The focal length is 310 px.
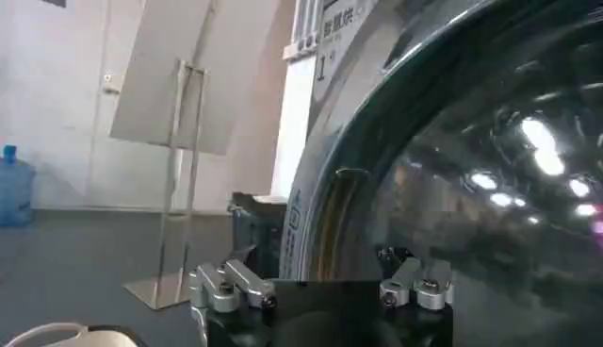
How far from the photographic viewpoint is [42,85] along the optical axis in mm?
2139

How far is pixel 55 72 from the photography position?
85.35 inches

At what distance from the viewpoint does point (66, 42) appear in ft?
7.180

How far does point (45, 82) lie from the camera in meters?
2.144

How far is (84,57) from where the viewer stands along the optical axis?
2.250 m

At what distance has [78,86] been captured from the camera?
2247 millimetres

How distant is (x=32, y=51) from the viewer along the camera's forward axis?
6.878ft

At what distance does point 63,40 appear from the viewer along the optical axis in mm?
2177

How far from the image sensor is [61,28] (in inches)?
85.24
